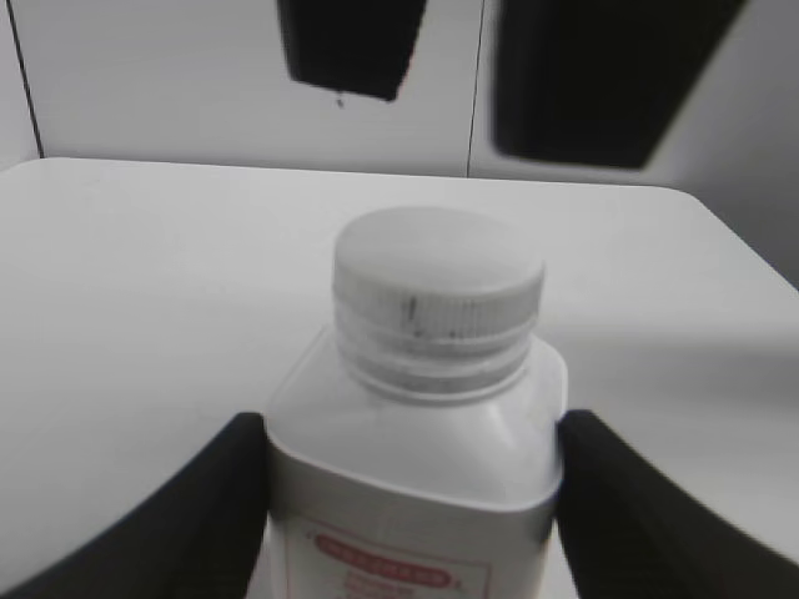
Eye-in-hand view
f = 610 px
Operator: What is the fingertip distance to the bottle near column 412, row 487, in centimetres? Just the number.
Robot: 2.8
